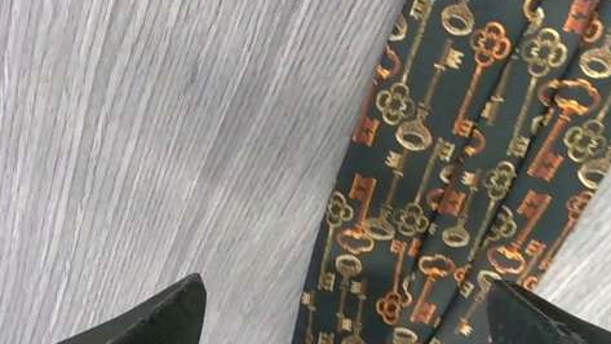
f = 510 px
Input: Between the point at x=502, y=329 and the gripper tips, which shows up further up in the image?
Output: the gripper tips
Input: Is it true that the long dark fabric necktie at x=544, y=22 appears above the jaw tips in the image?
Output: yes
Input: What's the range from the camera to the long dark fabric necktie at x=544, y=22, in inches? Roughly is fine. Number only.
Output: 5
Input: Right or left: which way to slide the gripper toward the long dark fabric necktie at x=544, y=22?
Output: right
